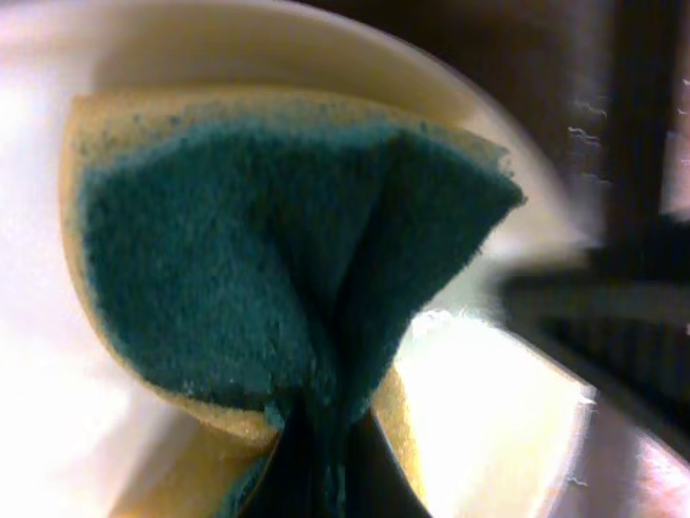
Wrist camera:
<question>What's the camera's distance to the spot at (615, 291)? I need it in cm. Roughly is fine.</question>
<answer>9 cm</answer>
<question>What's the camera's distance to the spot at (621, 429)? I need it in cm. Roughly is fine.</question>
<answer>19 cm</answer>
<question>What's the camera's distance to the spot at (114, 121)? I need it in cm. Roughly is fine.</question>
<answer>9 cm</answer>
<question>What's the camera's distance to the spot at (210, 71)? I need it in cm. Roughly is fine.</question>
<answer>10 cm</answer>
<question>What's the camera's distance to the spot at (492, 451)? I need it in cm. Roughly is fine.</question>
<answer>16 cm</answer>
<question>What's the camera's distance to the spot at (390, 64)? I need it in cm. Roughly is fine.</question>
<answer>11 cm</answer>
